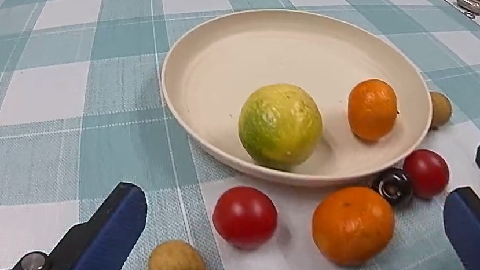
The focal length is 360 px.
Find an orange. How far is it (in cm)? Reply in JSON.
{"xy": [372, 110], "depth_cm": 22.0}
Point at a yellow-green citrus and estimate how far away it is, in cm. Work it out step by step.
Position in the image: (279, 126)
Endpoints: (257, 89), (302, 163)
Apparent size = sqrt((302 - 257)**2 + (163 - 89)**2) = 87 px
Real size ~ 4.7 cm
Depth = focal length * real size / apparent size = 360 * 4.7 / 87 = 19.4 cm
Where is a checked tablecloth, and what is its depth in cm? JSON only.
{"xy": [14, 91], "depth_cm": 22.5}
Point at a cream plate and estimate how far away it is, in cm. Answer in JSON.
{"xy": [246, 45], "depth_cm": 31.1}
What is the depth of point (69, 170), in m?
0.184
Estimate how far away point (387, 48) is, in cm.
30.7
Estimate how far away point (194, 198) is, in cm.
18.9
